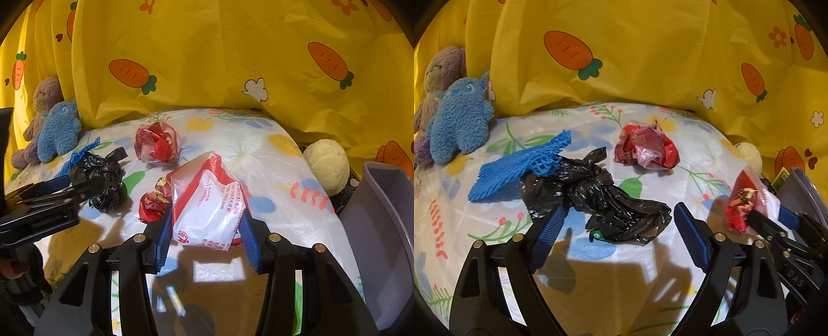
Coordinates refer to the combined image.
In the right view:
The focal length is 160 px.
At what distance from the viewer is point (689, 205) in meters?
0.190

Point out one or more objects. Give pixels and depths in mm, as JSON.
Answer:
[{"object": "black plastic bag", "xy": [600, 196], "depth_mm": 154}]

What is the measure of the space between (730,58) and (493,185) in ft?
1.929

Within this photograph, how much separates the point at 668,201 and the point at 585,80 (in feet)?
1.089

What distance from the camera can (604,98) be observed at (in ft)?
1.209

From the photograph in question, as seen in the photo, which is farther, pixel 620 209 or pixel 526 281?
pixel 620 209

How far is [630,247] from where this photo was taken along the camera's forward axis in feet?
0.476

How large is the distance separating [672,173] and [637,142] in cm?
7.5

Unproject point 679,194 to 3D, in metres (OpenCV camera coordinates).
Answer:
(0.083, 0.042, 0.202)

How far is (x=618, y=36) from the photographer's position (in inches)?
10.05

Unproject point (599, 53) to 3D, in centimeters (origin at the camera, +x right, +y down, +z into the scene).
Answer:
(-4.6, -26.1, 30.0)

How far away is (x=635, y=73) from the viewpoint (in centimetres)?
30.9

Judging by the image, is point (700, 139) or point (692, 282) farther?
point (700, 139)

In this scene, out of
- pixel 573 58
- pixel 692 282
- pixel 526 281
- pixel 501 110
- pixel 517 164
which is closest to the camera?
pixel 526 281

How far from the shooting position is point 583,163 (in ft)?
0.578

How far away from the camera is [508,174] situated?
14.1 centimetres

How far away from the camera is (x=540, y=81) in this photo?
0.285 metres

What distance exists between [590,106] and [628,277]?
0.347 m
